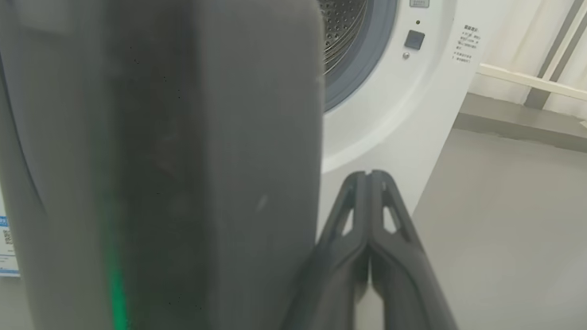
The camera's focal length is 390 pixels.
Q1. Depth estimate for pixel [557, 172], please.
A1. I'd say 120.1 cm.

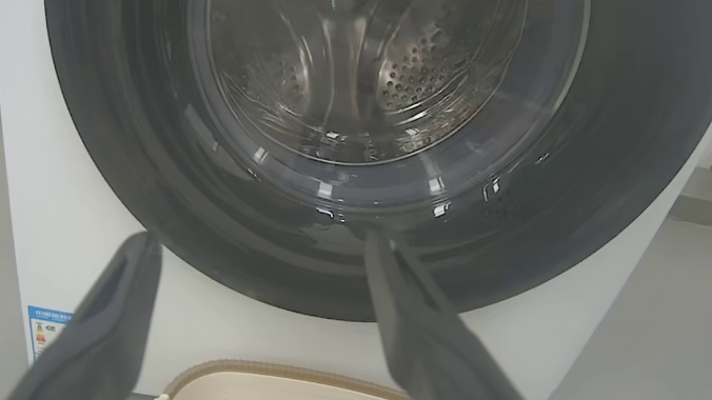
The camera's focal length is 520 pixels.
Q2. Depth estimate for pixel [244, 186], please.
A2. I'd say 42.8 cm.

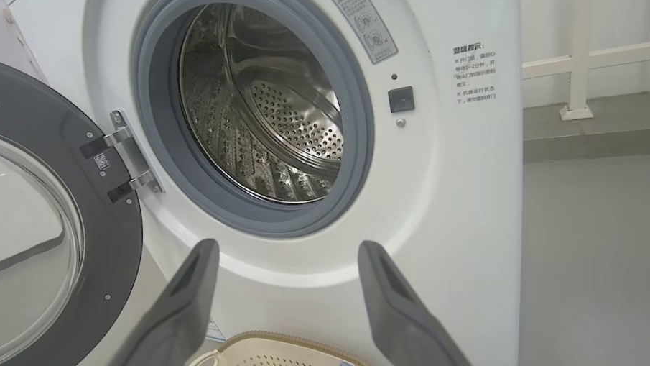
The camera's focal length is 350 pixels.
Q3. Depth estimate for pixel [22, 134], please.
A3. I'd say 37.4 cm.

